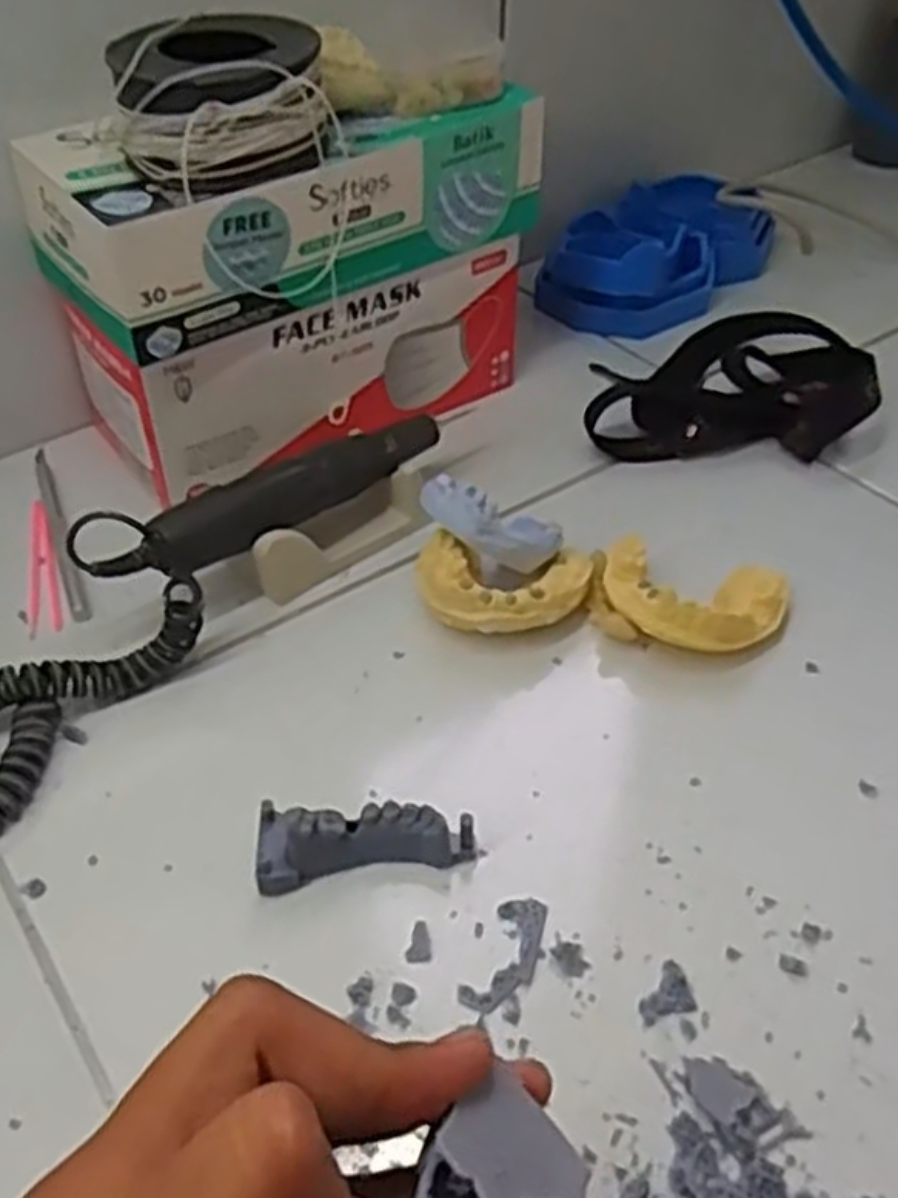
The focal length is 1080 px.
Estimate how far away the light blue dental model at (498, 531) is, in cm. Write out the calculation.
Edge pixels: (419, 492), (555, 556)
Physical size parallel to the image plane ≈ 6.1 cm
Size in the image = √((555 − 419)² + (556 − 492)²) = 150 px
Distance from the camera = focal length × physical size ÷ size in the image = 1080 × 6.1 ÷ 150 = 43.9 cm
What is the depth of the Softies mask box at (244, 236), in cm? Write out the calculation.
Edge pixels: (34, 253), (539, 207)
Physical size parallel to the image plane ≈ 22.9 cm
Size in the image = √((539 − 34)² + (253 − 207)²) = 507 px
Distance from the camera = focal length × physical size ÷ size in the image = 1080 × 22.9 ÷ 507 = 48.8 cm
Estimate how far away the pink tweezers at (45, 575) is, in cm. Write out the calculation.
Edge pixels: (37, 499), (48, 631)
Physical size parallel to the image plane ≈ 6.0 cm
Size in the image = √((48 − 37)² + (631 − 499)²) = 132 px
Distance from the camera = focal length × physical size ÷ size in the image = 1080 × 6.0 ÷ 132 = 49.1 cm
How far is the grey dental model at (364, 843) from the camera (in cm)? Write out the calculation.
Edge pixels: (256, 848), (479, 850)
Physical size parallel to the image plane ≈ 7.4 cm
Size in the image = √((479 − 256)² + (850 − 848)²) = 223 px
Distance from the camera = focal length × physical size ÷ size in the image = 1080 × 7.4 ÷ 223 = 35.8 cm
